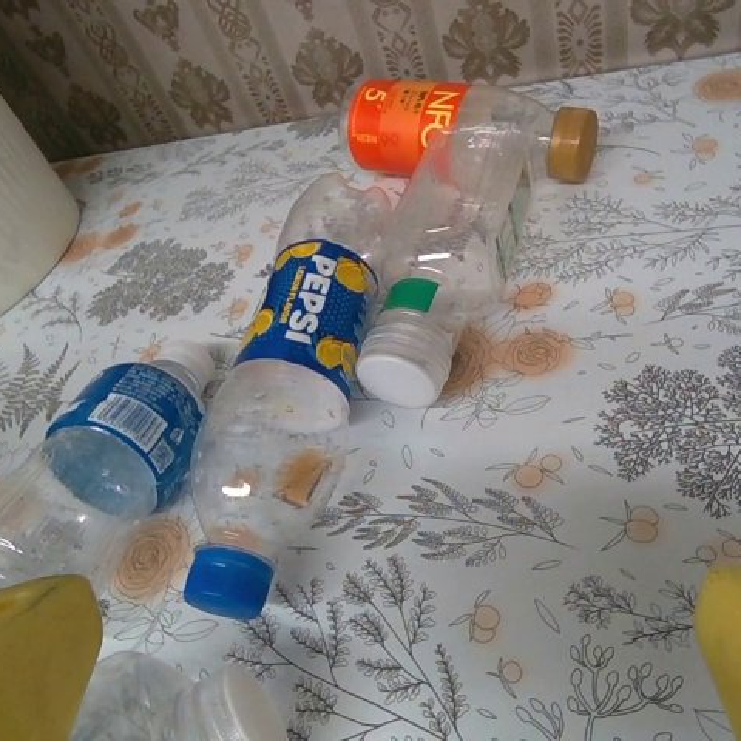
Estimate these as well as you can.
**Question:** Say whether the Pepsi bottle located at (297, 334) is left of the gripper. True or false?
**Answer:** true

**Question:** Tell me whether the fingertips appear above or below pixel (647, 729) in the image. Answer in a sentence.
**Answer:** In the image, the fingertips are above pixel (647, 729).

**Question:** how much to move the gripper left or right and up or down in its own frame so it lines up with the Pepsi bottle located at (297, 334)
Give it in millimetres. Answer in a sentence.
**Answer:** It's 40 millimetres left and 25 millimetres down in the gripper's frame.

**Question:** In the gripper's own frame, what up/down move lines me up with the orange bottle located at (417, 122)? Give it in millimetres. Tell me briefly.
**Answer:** Shift 54 millimetres up.

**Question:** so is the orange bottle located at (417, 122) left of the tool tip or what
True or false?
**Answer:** false

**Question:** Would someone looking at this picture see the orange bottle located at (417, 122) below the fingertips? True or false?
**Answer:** False.

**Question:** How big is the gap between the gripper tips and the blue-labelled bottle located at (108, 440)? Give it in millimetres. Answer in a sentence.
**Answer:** The fingertips are 200 millimetres from the blue-labelled bottle located at (108, 440).

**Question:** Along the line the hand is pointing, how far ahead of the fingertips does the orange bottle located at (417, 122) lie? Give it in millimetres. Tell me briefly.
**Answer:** The orange bottle located at (417, 122): 322 millimetres.

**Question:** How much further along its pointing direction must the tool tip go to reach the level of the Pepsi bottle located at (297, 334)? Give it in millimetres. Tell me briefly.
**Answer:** 175 millimetres ahead.

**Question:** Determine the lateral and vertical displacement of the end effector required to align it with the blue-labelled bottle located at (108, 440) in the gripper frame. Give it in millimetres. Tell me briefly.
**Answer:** The gripper should go 119 millimetres left and 62 millimetres down.

